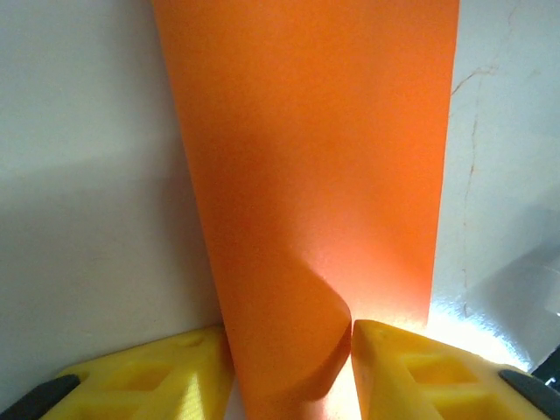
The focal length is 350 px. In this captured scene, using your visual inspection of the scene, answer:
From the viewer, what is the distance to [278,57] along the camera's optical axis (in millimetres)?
66

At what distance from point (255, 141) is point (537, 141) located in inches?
5.69

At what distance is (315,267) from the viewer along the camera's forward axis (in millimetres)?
86

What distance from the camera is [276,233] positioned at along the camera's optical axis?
0.08 m

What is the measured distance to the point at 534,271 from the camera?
199mm

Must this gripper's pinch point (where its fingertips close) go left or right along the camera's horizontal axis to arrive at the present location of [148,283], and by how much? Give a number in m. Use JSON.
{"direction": "left", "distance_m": 0.031}

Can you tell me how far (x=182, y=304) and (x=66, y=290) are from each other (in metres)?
0.03

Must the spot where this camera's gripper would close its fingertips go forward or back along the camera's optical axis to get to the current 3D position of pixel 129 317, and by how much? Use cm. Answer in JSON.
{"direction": "back", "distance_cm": 1.8}

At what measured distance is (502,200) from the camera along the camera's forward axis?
15.0 centimetres

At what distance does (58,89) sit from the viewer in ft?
0.18

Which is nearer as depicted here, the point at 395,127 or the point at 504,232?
the point at 395,127

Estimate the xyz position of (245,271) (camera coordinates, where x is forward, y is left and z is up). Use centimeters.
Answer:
(7.7, 0.8, -1.4)

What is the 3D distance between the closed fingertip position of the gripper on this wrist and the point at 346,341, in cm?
1.9

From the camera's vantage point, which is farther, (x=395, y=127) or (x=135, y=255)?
(x=395, y=127)

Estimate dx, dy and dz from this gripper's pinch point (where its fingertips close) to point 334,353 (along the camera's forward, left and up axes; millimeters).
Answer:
(4, -14, -6)

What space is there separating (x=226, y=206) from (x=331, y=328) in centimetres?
4.8

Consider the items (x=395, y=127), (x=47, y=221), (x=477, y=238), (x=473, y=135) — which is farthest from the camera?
(x=477, y=238)

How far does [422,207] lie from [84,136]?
3.86 inches

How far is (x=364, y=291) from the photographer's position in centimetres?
10.2

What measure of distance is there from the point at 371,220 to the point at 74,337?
7.7cm

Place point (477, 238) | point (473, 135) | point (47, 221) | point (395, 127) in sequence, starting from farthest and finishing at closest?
1. point (477, 238)
2. point (473, 135)
3. point (395, 127)
4. point (47, 221)

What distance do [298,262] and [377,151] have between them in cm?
3.6

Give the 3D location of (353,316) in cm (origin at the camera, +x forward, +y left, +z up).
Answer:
(10.1, -2.2, -3.2)

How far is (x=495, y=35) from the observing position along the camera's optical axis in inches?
4.39

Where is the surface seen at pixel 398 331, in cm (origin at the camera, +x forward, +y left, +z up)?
(8.1, -2.8, -2.9)

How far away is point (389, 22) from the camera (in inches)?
3.22

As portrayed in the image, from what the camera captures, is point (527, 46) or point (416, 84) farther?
point (527, 46)
